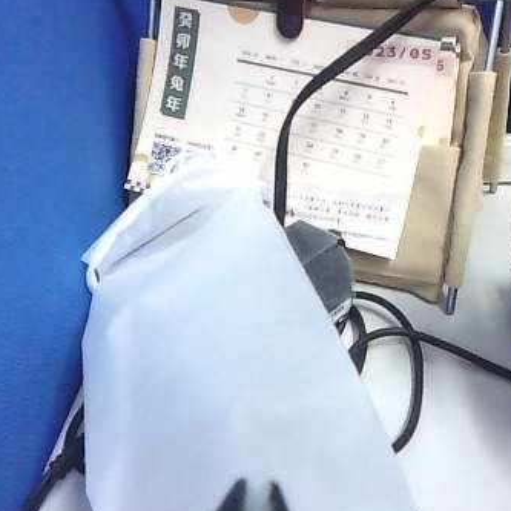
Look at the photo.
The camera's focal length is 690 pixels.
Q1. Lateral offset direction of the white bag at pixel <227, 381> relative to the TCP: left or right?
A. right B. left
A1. B

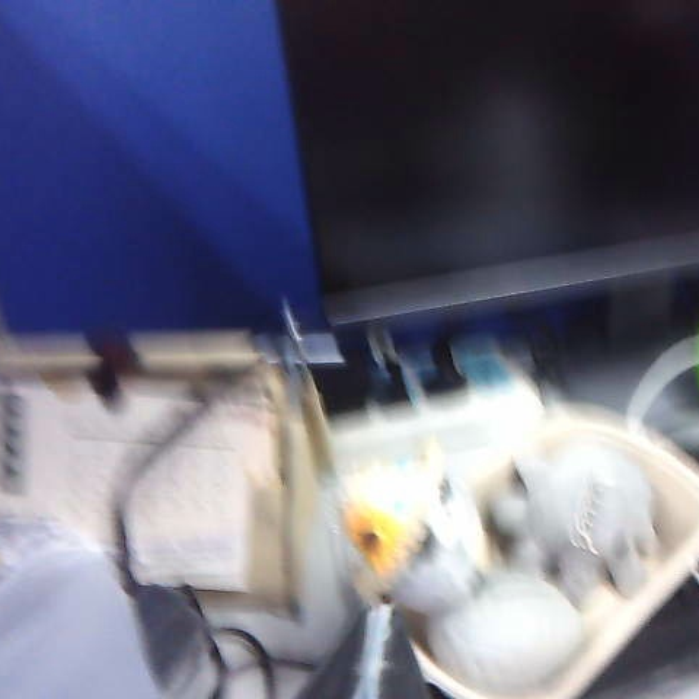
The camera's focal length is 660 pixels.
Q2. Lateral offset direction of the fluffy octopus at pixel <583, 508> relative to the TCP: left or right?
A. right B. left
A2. A

